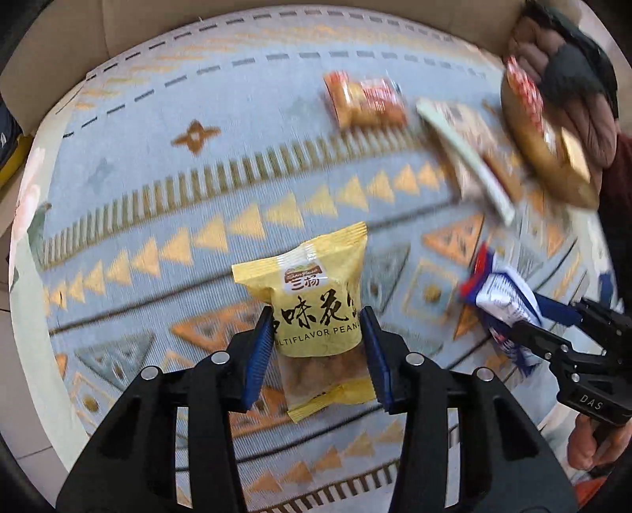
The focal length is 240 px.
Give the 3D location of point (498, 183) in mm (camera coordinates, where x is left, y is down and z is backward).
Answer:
(-188, -74, -193)

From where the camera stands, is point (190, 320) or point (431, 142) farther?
point (431, 142)

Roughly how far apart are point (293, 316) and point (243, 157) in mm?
145

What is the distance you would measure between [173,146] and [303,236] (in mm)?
147

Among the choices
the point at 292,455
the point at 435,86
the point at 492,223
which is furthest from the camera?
the point at 435,86

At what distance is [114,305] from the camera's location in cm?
13.5

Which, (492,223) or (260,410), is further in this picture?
(492,223)

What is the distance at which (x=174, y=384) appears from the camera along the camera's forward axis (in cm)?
6.2

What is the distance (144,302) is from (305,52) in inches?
13.14

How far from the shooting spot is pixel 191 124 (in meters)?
0.18

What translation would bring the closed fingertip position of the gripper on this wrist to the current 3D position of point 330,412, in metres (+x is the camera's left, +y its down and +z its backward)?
(-0.009, 0.075, -0.013)

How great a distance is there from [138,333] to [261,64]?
1.001ft

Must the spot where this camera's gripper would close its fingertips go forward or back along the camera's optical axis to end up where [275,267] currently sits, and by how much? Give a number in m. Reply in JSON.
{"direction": "back", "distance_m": 0.023}

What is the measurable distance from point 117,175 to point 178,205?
8.6 cm

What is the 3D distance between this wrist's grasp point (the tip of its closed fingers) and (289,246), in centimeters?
6.1

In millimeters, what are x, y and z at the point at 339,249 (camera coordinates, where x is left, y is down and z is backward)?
(-10, -2, -108)

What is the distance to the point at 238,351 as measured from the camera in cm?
7.9

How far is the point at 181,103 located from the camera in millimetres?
190

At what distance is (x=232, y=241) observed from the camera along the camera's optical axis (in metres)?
0.17

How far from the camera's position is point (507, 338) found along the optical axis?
0.494 ft

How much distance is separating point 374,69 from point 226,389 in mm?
361

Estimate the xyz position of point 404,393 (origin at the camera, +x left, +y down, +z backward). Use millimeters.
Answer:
(-27, 42, -62)

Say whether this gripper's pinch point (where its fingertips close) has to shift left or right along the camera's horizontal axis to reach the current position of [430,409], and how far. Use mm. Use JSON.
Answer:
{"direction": "right", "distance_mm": 30}

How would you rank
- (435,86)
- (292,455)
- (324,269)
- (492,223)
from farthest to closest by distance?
(435,86), (492,223), (292,455), (324,269)

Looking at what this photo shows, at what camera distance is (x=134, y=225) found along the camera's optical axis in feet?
0.50

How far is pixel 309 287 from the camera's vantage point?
3.93 inches

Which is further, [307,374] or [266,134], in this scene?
[266,134]
